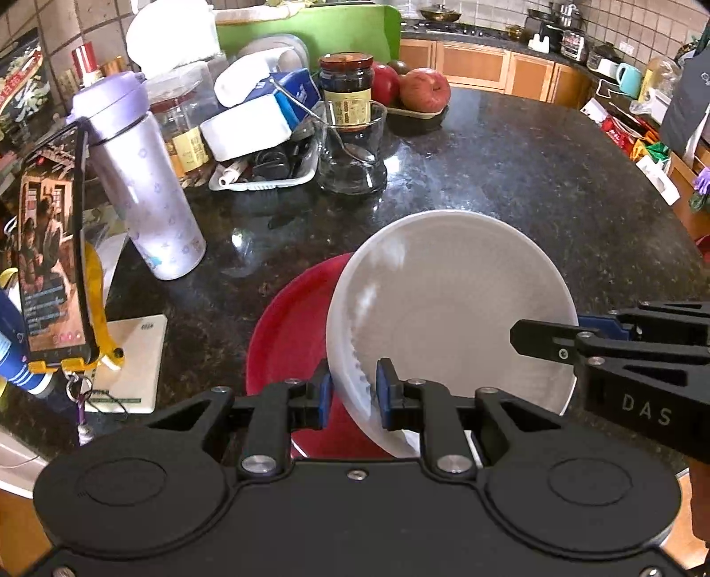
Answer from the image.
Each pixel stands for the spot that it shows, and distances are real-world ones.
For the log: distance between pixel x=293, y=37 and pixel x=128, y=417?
23.1 in

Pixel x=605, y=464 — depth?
1.9 in

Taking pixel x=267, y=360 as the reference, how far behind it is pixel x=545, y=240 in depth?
3.8 in

